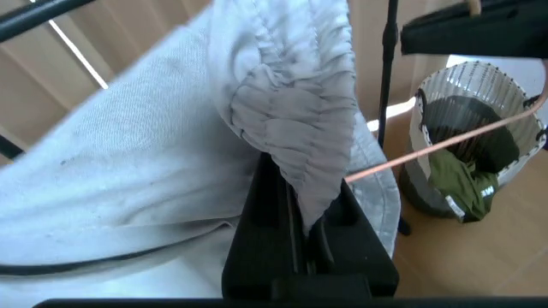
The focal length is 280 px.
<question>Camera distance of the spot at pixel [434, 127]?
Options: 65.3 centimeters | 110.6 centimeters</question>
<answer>110.6 centimeters</answer>
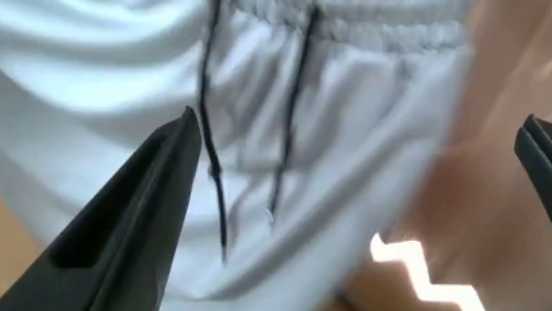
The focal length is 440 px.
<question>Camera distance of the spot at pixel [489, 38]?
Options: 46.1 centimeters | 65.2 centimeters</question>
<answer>65.2 centimeters</answer>
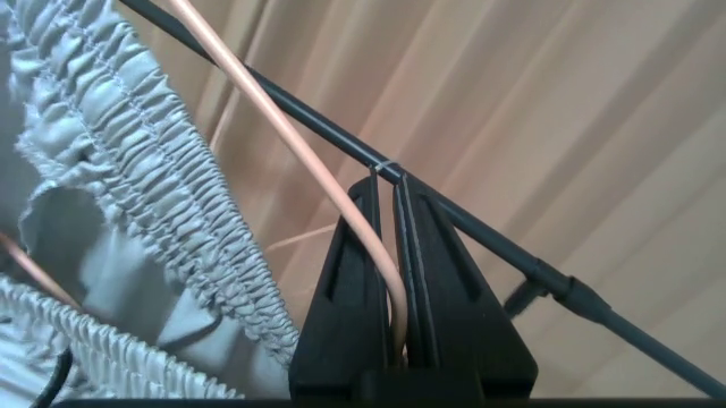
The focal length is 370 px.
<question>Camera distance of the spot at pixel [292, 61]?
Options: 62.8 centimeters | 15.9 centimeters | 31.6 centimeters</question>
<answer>62.8 centimeters</answer>
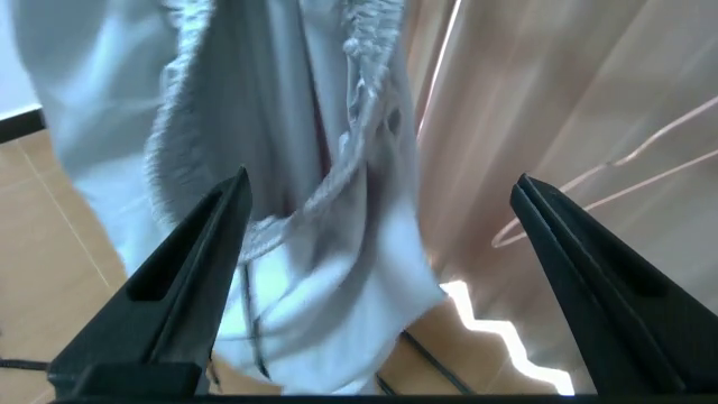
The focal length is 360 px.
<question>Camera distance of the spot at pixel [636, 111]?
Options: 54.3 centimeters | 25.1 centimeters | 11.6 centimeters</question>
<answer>54.3 centimeters</answer>
